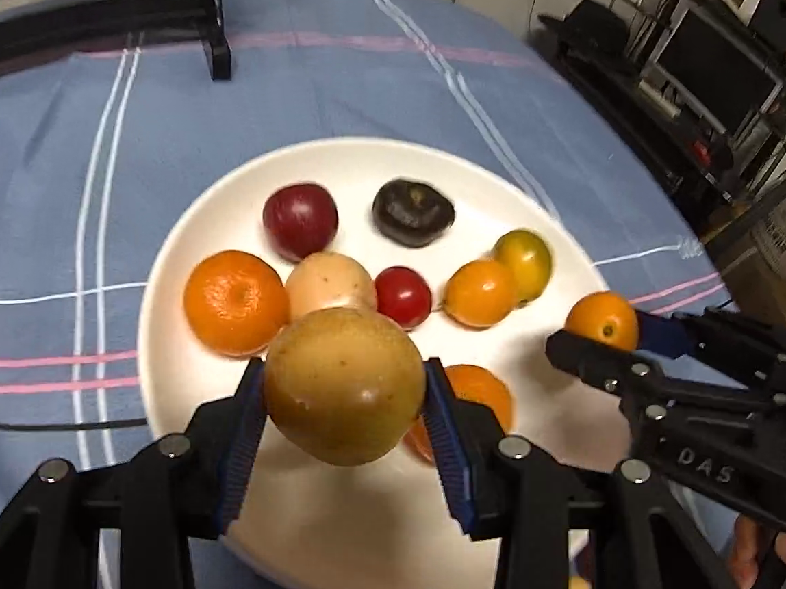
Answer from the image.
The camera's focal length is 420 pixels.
Q1. What depth would a depth sensor at the camera report for the orange fruit at column 234, row 295? (in cm) Return JSON.
A1. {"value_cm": 16.6}

Q2. the large pale yellow fruit at column 344, row 382 how wide
(in cm) Return JSON.
A2. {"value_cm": 4.4}

Q3. camera to the black stand at column 155, row 8 distance pls
(in cm) Return JSON.
A3. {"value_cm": 31.4}

Q4. How far from the camera would you say the white plate is? (in cm) Return JSON.
A4. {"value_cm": 14.5}

